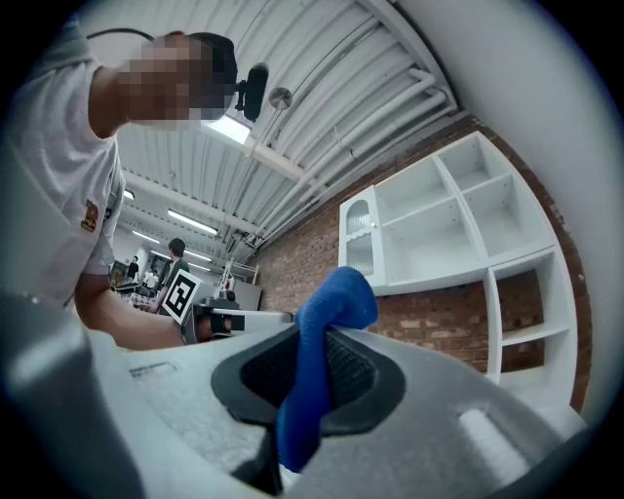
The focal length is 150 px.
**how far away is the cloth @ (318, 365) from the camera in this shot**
8.8 cm

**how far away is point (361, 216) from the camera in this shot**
89.1 cm

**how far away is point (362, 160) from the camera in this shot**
136.7 cm

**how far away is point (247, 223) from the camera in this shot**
330.0 cm

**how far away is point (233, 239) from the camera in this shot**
382.8 cm

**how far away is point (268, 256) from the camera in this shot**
321.0 cm

